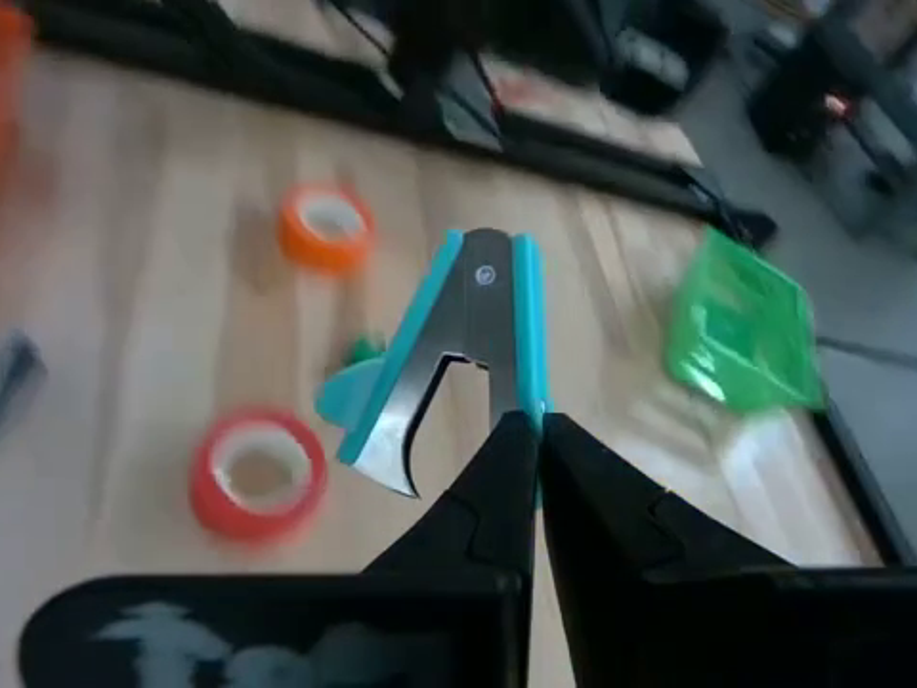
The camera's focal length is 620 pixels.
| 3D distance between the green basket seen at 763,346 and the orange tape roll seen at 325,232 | 15.5 inches |
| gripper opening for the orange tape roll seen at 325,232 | 2.3 inches |
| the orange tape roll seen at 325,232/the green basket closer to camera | the orange tape roll |
